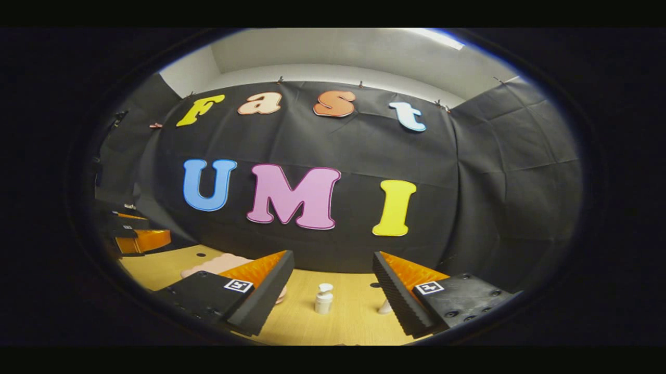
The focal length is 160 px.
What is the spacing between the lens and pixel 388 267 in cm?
10.6

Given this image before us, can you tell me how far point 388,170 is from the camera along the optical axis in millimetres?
607

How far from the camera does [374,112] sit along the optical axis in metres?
0.607

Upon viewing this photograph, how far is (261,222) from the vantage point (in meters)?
0.599

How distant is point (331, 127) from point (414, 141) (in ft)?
1.275

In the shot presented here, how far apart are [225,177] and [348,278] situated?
2.596ft

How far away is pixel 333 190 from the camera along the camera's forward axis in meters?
0.597

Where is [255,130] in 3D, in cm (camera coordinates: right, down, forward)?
(-36.6, -36.9, 60.2)

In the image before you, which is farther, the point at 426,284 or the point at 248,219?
the point at 248,219

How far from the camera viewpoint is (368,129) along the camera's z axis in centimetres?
60.5

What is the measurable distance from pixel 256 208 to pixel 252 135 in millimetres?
389

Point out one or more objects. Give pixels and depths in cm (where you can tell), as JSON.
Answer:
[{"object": "pump bottle", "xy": [323, 298], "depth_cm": 31.8}, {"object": "suitcase", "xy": [216, 264]}, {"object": "squeeze tube", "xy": [385, 307], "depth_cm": 34.7}]

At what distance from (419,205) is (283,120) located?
742 millimetres

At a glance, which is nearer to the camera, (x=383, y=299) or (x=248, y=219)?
(x=383, y=299)

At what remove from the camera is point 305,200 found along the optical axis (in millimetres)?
591

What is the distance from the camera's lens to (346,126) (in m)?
0.601

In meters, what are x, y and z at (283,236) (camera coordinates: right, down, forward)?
(-0.204, 0.169, 0.605)

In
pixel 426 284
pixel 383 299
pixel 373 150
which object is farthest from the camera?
pixel 373 150
